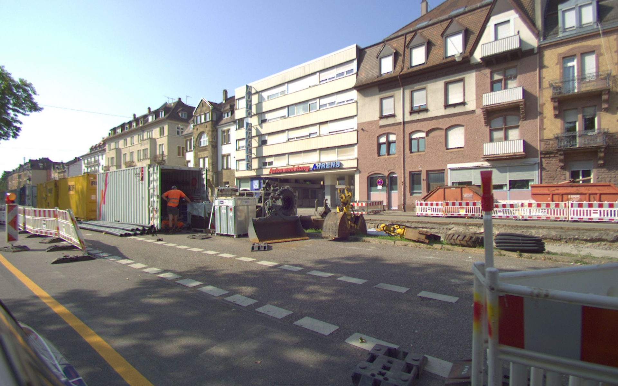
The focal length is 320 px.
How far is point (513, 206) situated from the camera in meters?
18.5

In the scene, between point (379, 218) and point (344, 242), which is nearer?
point (344, 242)

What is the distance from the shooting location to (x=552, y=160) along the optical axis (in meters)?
21.7

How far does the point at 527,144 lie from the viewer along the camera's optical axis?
74.1 ft

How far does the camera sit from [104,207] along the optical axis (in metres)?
15.8

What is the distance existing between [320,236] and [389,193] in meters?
21.0

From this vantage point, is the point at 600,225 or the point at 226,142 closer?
the point at 600,225

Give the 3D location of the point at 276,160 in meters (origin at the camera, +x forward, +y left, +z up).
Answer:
(39.53, 3.48, 3.75)

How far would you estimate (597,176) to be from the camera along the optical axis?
20259 millimetres

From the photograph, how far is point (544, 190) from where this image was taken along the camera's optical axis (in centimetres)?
1845

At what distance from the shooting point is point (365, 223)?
1004 cm

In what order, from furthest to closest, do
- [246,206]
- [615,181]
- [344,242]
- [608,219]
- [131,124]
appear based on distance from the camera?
[131,124], [615,181], [608,219], [246,206], [344,242]

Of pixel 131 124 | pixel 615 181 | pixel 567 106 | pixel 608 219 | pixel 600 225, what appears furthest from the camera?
pixel 131 124

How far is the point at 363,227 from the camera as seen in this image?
393 inches

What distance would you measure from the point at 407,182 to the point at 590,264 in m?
23.0

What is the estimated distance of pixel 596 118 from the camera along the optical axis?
2036cm

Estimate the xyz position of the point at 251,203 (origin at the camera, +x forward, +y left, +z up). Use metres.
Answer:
(10.92, 1.78, -0.39)

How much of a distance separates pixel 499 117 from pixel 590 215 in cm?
953

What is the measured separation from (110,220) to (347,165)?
72.6 feet

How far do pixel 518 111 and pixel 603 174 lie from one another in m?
6.38

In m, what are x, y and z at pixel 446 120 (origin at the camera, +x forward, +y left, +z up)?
(26.19, -11.62, 5.70)

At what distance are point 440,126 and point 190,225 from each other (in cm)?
2166

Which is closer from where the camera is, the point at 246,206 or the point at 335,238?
the point at 335,238
